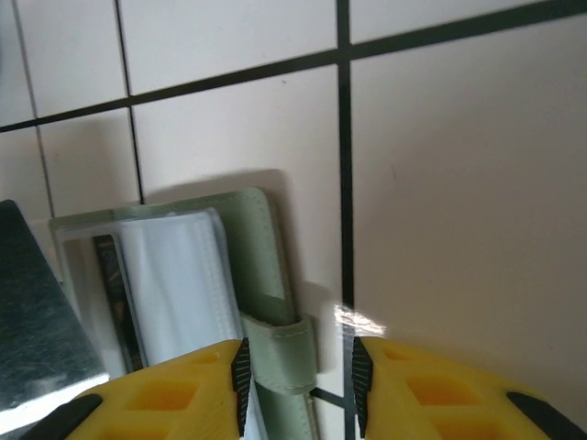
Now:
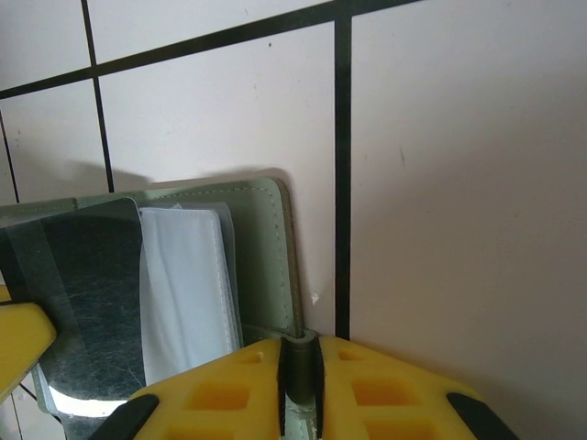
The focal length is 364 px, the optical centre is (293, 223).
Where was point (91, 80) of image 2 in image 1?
[126, 108]
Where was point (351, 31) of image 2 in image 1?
[350, 72]
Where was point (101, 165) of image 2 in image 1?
[133, 180]
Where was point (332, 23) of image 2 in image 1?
[334, 65]
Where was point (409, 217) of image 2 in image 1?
[401, 222]
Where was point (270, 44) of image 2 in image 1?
[283, 81]
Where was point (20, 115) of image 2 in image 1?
[58, 139]
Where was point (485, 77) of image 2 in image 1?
[456, 109]
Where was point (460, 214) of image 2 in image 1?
[441, 218]
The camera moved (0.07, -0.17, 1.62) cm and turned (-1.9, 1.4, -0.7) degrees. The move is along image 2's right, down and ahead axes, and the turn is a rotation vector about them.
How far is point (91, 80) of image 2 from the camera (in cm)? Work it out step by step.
Match in image 1: (126, 108)
Lens distortion: small
Without the rotation = (126, 108) rotated by (1.9, -1.4, 0.7) degrees = (115, 91)
Disparity in x = 115 - 91 = 24 px
Pixels from centre = 115 - 293 = -178 px
Depth = (focal length * move right - pixels from centre * move ahead) / disparity = (364 * 0.07 - (-178) * 1.62) / 24 = (25.48 - (-288.36)) / 24 = 313.84 / 24 = 13.1 cm
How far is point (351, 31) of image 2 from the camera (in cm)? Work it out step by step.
Match in image 1: (350, 72)
Lens distortion: small
Without the rotation = (350, 72) rotated by (1.9, -1.4, 0.7) degrees = (344, 59)
Disparity in y = 59 - 31 = 28 px
Pixels from centre = 59 - 223 = -164 px
Depth = (focal length * move down - pixels from centre * move ahead) / disparity = (364 * (-0.17) - (-164) * 1.62) / 28 = (-61.88 - (-265.68)) / 28 = 203.8 / 28 = 7.3 cm
